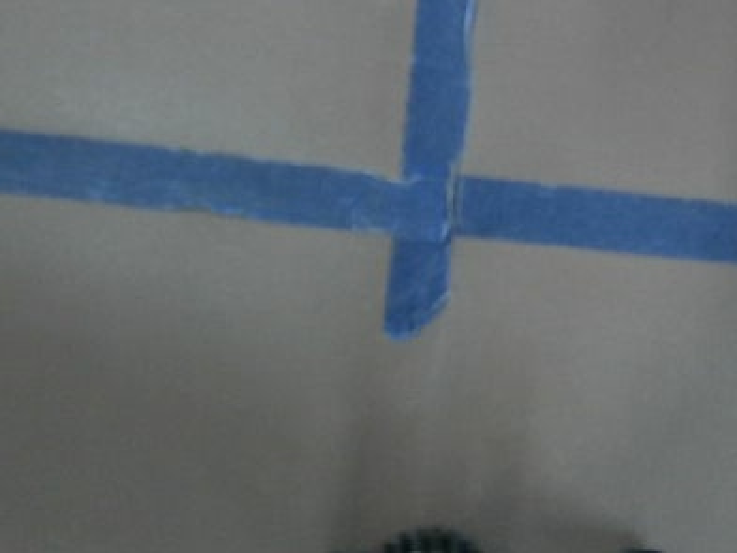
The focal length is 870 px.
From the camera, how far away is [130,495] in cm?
15.1

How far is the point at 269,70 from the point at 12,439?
75mm

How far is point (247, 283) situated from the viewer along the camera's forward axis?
145 mm

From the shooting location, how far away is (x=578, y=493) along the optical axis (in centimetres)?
14.8

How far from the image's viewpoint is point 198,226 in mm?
144

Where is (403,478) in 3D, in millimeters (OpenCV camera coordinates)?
(6, 35, 149)

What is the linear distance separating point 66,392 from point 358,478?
0.051 m

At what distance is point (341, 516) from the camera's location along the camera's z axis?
0.151m

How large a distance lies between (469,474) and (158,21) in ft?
0.294

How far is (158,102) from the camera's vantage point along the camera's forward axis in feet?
0.463

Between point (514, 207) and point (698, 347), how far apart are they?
3.9 cm

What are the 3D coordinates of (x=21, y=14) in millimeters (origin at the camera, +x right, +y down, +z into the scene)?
(-54, -41, 140)

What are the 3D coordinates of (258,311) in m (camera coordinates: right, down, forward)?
(-0.018, 0.006, 0.146)

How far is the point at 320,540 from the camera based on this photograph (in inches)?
5.96

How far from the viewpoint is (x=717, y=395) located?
0.145 metres

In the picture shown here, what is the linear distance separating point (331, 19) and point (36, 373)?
7.6 cm

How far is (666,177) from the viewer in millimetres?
140

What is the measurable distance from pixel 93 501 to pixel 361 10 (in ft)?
0.307
